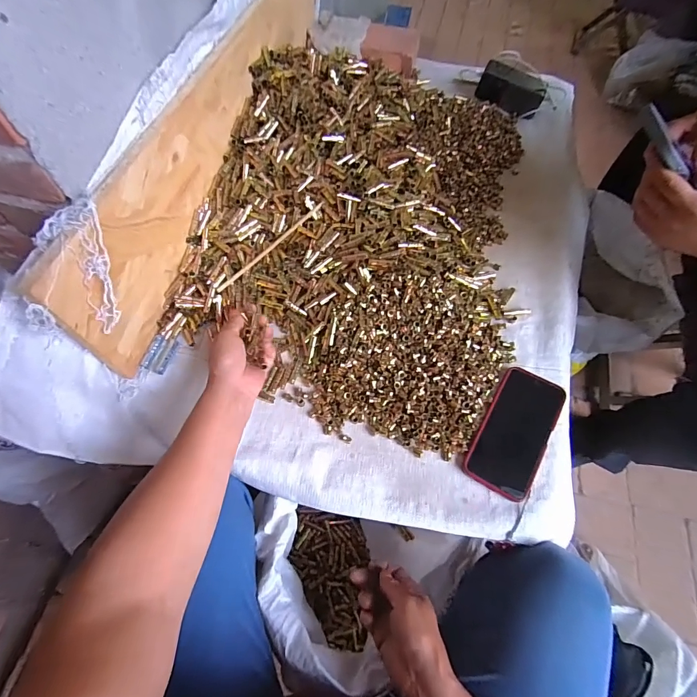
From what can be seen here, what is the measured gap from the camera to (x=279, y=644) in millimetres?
429

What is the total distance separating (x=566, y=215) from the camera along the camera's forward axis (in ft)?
2.112

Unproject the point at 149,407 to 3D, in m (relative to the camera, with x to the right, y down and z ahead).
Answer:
(-0.260, 0.077, 0.497)

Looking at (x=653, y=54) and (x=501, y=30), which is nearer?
(x=653, y=54)

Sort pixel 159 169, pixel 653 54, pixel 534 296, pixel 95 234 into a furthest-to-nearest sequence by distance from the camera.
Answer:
pixel 653 54 > pixel 534 296 > pixel 159 169 > pixel 95 234

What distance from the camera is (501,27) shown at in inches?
66.14

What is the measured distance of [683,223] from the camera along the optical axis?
1.419 feet

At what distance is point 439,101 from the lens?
70.4 cm

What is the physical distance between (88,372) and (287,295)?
0.887 feet

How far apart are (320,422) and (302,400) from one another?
0.128 feet

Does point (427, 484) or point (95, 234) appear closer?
point (95, 234)

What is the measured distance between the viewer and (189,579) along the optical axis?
0.323 metres

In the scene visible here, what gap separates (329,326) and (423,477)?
0.234 meters

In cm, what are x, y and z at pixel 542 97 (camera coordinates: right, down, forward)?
(36.4, -47.1, 71.4)

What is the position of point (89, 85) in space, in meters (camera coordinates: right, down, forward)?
(-0.254, -0.258, 0.373)

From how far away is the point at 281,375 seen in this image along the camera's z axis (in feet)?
1.735

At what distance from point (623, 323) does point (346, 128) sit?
0.577 m

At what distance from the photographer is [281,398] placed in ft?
1.690

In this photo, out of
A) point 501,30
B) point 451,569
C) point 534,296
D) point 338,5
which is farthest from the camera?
point 501,30

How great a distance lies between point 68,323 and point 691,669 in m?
1.011

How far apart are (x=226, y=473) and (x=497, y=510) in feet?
1.022

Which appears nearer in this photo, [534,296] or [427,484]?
[427,484]

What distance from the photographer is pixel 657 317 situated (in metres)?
0.633
